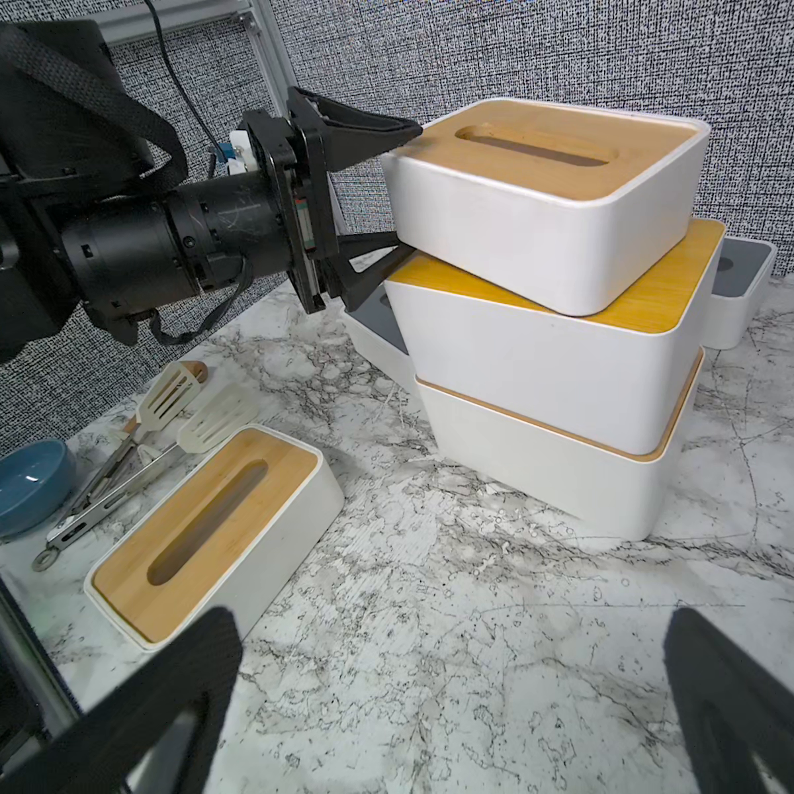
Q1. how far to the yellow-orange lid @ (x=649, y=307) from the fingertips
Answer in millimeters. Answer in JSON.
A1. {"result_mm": 203}

